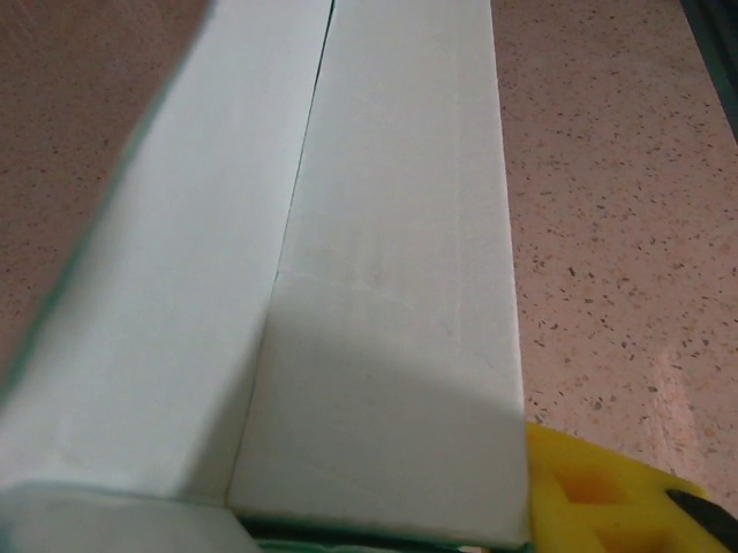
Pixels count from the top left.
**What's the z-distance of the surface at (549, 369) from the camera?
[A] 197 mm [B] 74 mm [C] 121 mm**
A

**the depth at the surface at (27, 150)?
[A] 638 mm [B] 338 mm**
B

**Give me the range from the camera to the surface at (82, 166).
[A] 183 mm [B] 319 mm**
B

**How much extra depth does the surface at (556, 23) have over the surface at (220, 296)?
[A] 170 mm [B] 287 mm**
B

